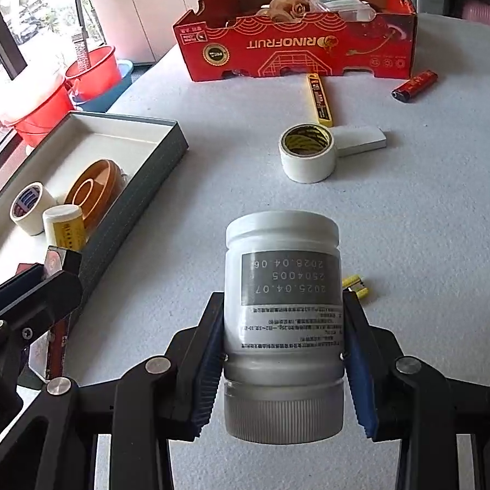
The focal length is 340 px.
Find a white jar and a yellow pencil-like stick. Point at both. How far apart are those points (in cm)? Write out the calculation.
White jar: pixel (284, 306), depth: about 9.1 cm
Yellow pencil-like stick: pixel (319, 99), depth: about 35.1 cm
Offset in the image plane: about 15.5 cm
Depth offset = 35.1 - 9.1 = 26.0 cm
Distance = sqrt(offset in the image plane^2 + depth offset^2) = sqrt(15.5^2 + 26.0^2) = 30.3 cm
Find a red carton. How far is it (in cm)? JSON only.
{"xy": [298, 50], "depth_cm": 36.8}
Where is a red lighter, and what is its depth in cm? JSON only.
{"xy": [415, 85], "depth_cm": 34.8}
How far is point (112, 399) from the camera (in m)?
0.07
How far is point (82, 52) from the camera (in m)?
1.25
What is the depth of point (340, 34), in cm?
33.9
